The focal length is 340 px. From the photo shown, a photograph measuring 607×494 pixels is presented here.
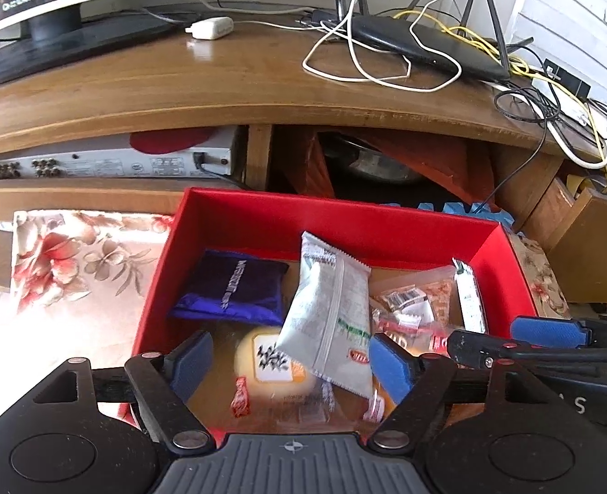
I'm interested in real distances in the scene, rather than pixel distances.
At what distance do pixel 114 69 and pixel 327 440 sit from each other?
0.387m

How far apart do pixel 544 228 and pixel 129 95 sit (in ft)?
1.835

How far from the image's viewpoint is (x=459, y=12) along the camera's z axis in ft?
1.608

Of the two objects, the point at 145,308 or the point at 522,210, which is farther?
the point at 522,210

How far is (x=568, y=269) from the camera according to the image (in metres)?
0.416

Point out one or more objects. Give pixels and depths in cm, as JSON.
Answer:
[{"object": "wooden TV stand", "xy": [203, 80], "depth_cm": 26.9}, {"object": "red box", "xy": [340, 212], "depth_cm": 27.6}, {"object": "white packet", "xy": [330, 312], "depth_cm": 22.5}, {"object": "blue wafer biscuit pack", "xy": [230, 290], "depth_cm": 24.2}, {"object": "silver player", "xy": [111, 163], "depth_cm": 30.5}]

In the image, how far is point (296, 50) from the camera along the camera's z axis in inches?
13.77

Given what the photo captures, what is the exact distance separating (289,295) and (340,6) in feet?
1.341

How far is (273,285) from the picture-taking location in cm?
25.6

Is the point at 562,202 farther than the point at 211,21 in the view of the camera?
Yes

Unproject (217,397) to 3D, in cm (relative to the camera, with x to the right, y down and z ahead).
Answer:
(-5.3, 9.3, 19.2)

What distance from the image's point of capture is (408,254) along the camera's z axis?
0.309m

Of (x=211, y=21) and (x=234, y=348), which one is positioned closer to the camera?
(x=234, y=348)

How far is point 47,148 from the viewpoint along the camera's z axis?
0.976 ft

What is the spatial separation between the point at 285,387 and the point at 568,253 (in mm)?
451

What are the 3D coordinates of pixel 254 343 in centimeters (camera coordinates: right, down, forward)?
(-3.2, 6.1, 21.1)

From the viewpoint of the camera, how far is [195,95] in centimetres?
24.8

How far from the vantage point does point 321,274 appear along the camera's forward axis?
245 millimetres
